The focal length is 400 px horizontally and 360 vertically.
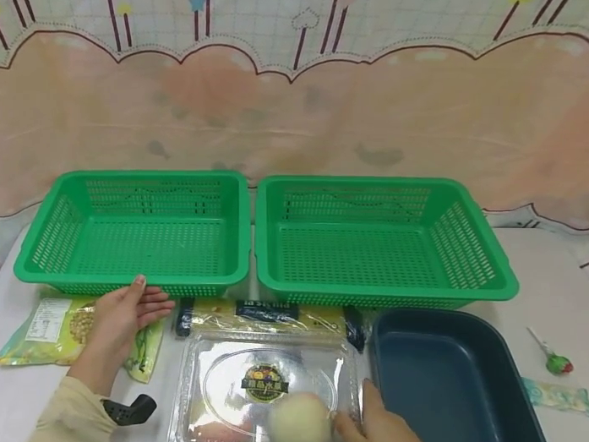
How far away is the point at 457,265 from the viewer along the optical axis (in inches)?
27.68

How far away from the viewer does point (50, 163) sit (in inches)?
25.05

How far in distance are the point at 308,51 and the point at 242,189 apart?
258 mm

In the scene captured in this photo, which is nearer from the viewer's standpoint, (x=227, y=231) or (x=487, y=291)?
(x=487, y=291)

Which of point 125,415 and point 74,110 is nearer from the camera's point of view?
point 125,415

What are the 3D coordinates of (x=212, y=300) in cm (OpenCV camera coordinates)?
(-12.7, 13.7, 61.7)

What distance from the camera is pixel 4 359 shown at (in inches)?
19.59

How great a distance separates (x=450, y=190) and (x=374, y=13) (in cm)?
35.2

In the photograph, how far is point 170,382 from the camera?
1.755 ft

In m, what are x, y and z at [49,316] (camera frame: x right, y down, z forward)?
(-0.365, 0.158, 0.543)

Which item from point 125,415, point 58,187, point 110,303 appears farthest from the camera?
point 58,187

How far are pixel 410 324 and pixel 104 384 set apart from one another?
0.43 metres

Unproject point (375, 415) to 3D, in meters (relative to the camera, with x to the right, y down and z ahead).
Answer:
(0.082, 0.222, 0.435)

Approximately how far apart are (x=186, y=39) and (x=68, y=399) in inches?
19.49

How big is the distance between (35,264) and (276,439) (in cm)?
43.7

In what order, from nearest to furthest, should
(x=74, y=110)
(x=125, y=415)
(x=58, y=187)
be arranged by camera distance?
(x=125, y=415) → (x=74, y=110) → (x=58, y=187)

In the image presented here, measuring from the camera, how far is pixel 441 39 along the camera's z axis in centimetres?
55.4

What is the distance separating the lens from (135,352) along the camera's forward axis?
0.54 meters

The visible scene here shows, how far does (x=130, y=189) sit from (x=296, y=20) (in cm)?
42.3

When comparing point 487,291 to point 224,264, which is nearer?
point 487,291

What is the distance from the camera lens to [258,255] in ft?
1.97

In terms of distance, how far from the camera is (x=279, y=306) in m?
0.62

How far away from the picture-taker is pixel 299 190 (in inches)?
29.82
